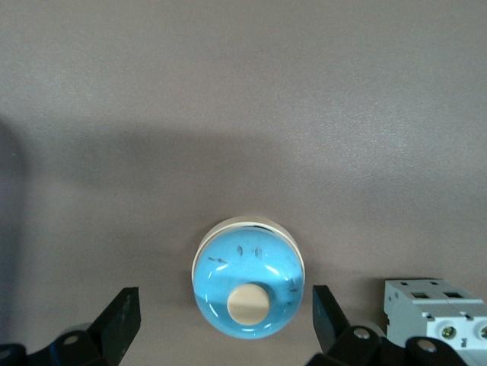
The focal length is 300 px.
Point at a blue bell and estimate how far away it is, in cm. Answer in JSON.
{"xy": [248, 286], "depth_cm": 13.8}
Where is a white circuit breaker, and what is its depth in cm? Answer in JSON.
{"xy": [433, 312], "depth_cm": 13.9}
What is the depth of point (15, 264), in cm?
17.9
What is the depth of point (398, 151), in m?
0.167
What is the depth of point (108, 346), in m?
0.115
